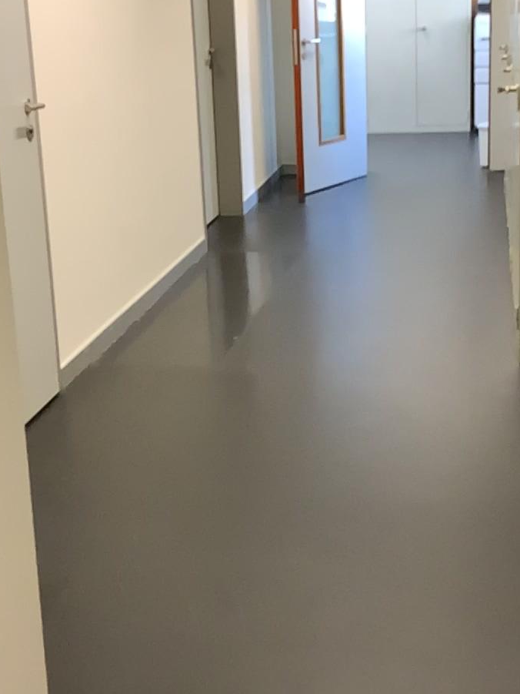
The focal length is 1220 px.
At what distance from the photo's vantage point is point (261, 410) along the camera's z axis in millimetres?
4042

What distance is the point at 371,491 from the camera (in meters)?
3.38

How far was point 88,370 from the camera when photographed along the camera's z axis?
4.53m

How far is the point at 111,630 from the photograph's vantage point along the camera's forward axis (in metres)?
2.71

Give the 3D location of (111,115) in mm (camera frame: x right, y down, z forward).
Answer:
(-584, -908, 4809)

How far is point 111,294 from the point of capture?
4.88m

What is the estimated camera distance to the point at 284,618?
2737 millimetres

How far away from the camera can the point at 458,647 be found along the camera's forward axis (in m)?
2.58

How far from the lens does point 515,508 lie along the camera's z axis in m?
3.23

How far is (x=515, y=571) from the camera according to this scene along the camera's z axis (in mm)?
2883
